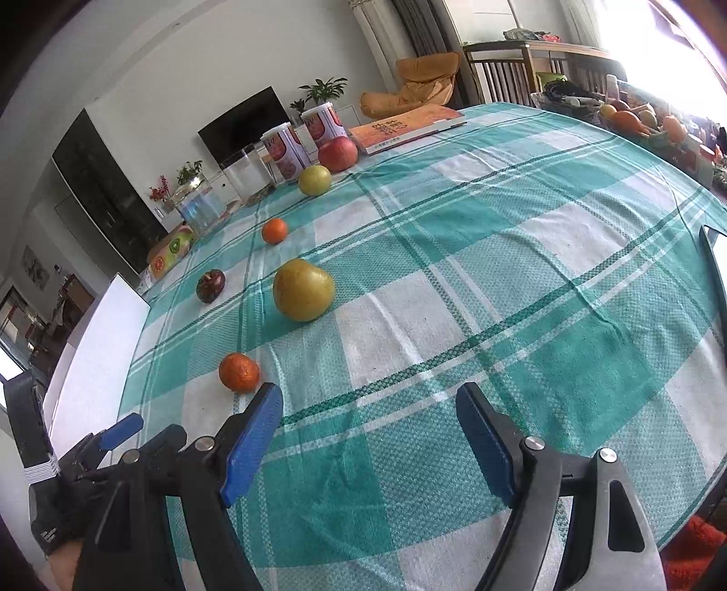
Prompt: Under the convention that brightness falls off with distance from the lens in a depth image, which object shows up more brightly, the red apple located at [336, 154] or the yellow fruit located at [304, 290]?
Response: The yellow fruit.

Prompt: In pixel coordinates where y counts downward from the top row, which of the red apple located at [336, 154] or the yellow fruit located at [304, 290] has the smaller y value?
Response: The red apple.

